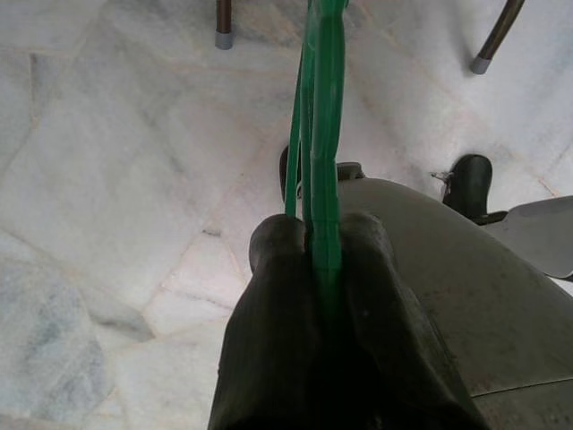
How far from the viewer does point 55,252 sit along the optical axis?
0.62 m

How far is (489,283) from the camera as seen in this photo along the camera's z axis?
120mm

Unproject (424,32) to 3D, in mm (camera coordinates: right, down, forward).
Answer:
(209, -285, 543)

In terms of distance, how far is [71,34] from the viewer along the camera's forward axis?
21.51 inches

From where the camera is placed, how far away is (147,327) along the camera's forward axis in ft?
2.16

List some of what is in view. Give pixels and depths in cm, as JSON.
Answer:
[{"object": "pale marble floor", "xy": [116, 180], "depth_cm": 59.7}]

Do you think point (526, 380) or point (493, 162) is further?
point (493, 162)

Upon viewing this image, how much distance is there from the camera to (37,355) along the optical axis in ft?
2.19

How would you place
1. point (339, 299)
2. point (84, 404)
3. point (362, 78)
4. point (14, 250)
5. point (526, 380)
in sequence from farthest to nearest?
point (84, 404) → point (14, 250) → point (362, 78) → point (526, 380) → point (339, 299)

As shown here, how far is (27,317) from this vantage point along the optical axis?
25.57 inches

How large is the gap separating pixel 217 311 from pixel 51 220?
0.33 meters

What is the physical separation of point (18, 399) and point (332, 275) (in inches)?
34.88

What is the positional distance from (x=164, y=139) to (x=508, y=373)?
57.5cm

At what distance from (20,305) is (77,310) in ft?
0.34

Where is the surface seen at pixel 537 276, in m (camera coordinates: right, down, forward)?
(0.086, 0.020, 0.123)

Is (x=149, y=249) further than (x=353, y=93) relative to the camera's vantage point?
Yes

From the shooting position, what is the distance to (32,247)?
24.48 inches

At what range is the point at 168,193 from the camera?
0.60 metres
